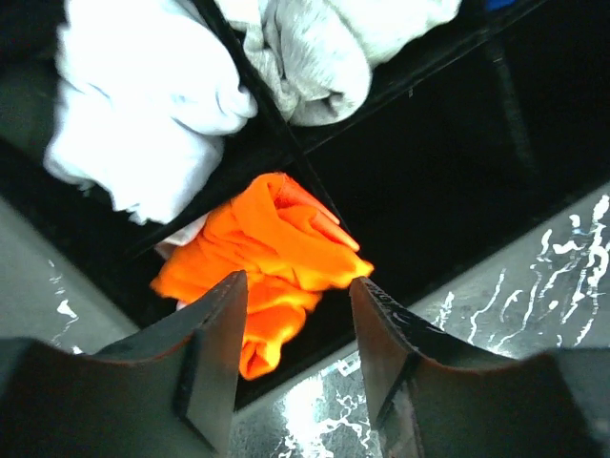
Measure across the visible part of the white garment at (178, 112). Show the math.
Physical size ≈ 6.8 cm
Endpoints: (58, 100), (246, 120)
Size in the image = √((246 - 58)² + (120 - 100)²) = 189 px
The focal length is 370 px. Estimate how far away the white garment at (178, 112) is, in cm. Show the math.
Depth = focal length · physical size / size in the image = 370 · 6.8 / 189 = 13.3 cm
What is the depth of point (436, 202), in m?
0.198
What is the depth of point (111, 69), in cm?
12.5
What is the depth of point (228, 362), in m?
0.108
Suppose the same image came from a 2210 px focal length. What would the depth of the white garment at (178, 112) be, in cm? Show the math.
Depth = focal length · physical size / size in the image = 2210 · 6.8 / 189 = 79.5 cm
